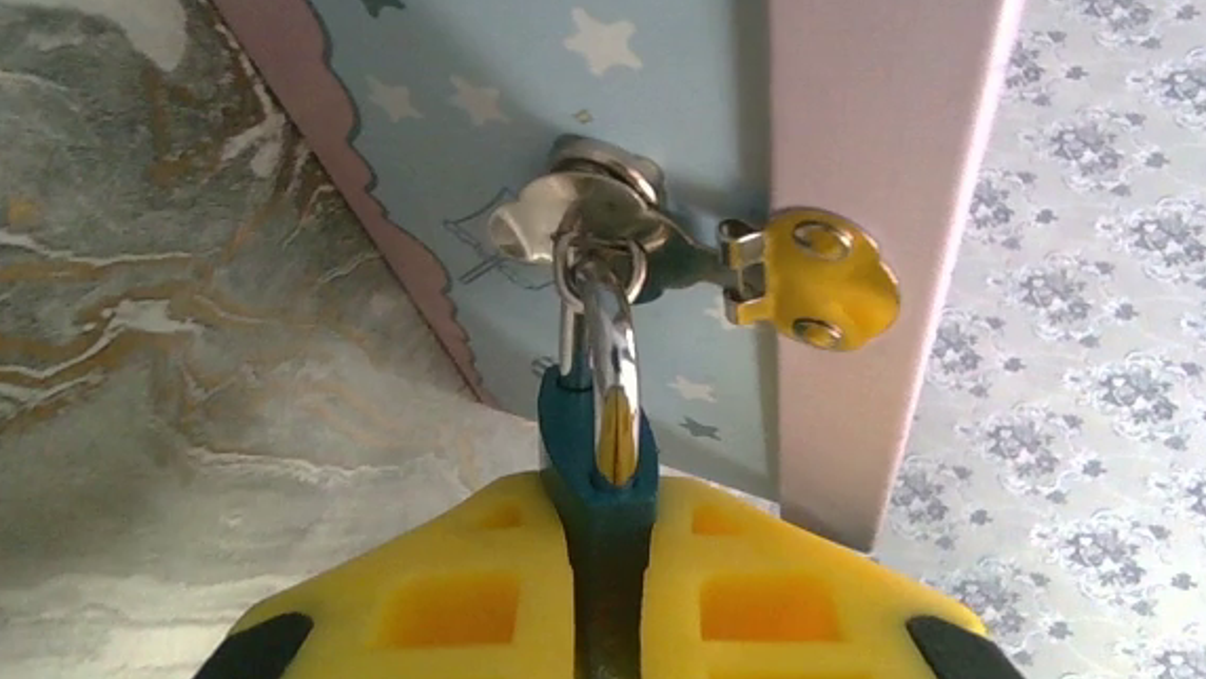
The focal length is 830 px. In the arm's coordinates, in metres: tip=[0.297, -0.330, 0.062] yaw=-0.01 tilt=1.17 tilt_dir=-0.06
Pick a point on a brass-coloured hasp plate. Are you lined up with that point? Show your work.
Brass-coloured hasp plate: at (814, 279)
Where the gripper would land if lowered vertically: (283, 421)
Gap right in the picture ≈ 0.002 m
Gap up in the picture ≈ 0.037 m
Picture right, in the arm's axes = (cos(yaw), sin(yaw)) = (cos(-0.01), sin(-0.01)) = (1.000, -0.010)
Picture up, in the arm's axes = (-sin(yaw), cos(yaw)) = (0.010, 1.000)
Move = gap right × picture right + gap up × picture up = 0.002 × (1.000, -0.010) + 0.037 × (0.010, 1.000) = (0.002, 0.037) m
Target = tip + move = (0.297, -0.330) + (0.002, 0.037) = (0.299, -0.293) m
Distance to move = √(0.002² + 0.037²) = 0.037 m
Lined up (within 0.02 m)? 0.037 ≥ 0.02, so no
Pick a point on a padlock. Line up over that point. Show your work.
Padlock: at (589, 441)
Where the gripper would land if lowered vertically: (283, 421)
Gap right in the picture ≈ -0.006 m, ignoring height (the point only appears right of the landing spot because of the viewpoint)
Gap up in the picture ≈ 0.019 m, ignoring height (the point only appears below the landing spot because of the viewpoint)
Picture right, in the arm's axes = (cos(yaw), sin(yaw)) = (cos(-0.01), sin(-0.01)) = (1.000, -0.010)
Picture up, in the arm's axes = (-sin(yaw), cos(yaw)) = (0.010, 1.000)
Move = gap right × picture right + gap up × picture up = -0.006 × (1.000, -0.010) + 0.019 × (0.010, 1.000) = (-0.006, 0.019) m
Target = tip + move = (0.297, -0.330) + (-0.006, 0.019) = (0.291, -0.311) m
Distance to move = √((-0.006)² + 0.019²) = 0.01992 m
Lined up before moving (within 0.02 m)? 0.01992 < 0.02, so yes
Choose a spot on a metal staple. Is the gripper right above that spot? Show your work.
Metal staple: at (635, 266)
Where the gripper would land if lowered vertically: (283, 421)
Gap right in the picture ≈ 0.003 m
Gap up in the picture ≈ 0.033 m
Picture right, in the arm's axes = (cos(yaw), sin(yaw)) = (cos(-0.01), sin(-0.01)) = (1.000, -0.010)
Picture up, in the arm's axes = (-sin(yaw), cos(yaw)) = (0.010, 1.000)
Move = gap right × picture right + gap up × picture up = 0.003 × (1.000, -0.010) + 0.033 × (0.010, 1.000) = (0.003, 0.033) m
Target = tip + move = (0.297, -0.330) + (0.003, 0.033) = (0.300, -0.297) m
Distance to move = √(0.003² + 0.033²) = 0.033 m
Lined up (within 0.02 m)? 0.033 ≥ 0.02, so no
